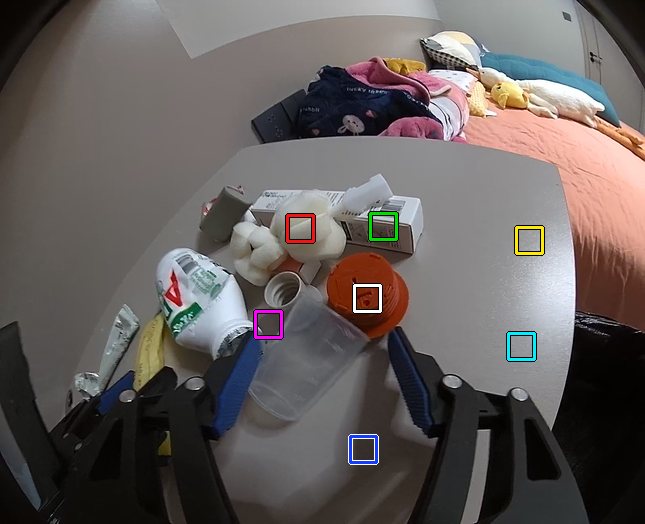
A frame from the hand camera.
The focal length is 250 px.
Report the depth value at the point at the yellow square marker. around 127 millimeters
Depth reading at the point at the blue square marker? around 99 millimeters
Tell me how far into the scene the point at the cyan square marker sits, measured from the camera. around 97 millimeters
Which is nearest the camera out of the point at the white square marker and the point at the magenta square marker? the point at the white square marker
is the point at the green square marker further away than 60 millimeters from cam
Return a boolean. true
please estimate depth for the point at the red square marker around 142 millimeters
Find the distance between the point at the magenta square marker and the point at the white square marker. around 80 millimeters
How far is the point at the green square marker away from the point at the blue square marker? around 127 millimeters
